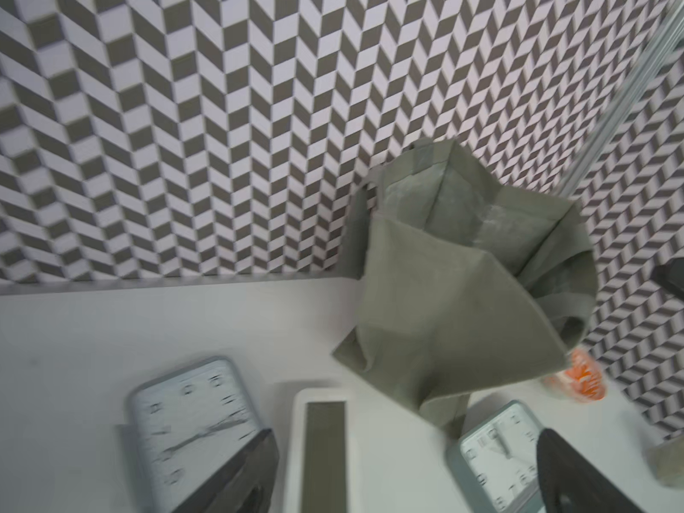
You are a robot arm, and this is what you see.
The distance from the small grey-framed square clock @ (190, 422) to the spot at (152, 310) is 7.2 in.
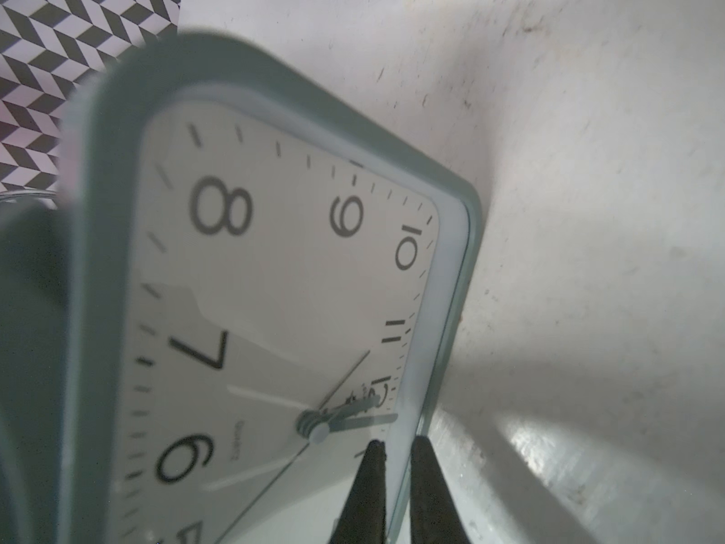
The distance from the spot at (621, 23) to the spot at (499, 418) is 4.3 in.
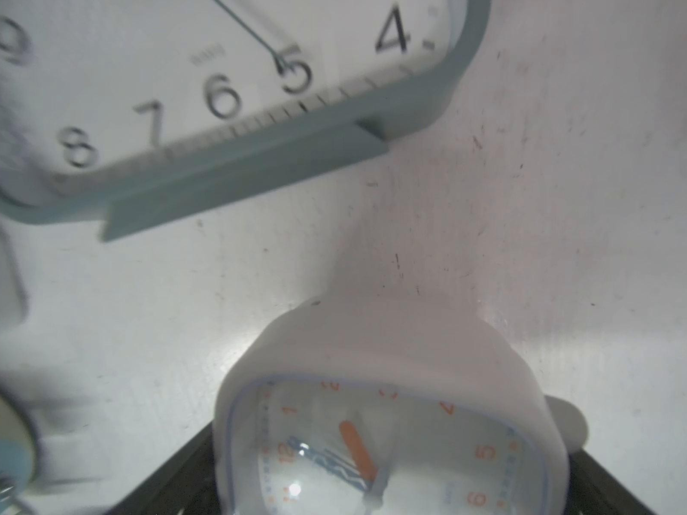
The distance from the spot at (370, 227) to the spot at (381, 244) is 0.3 in.
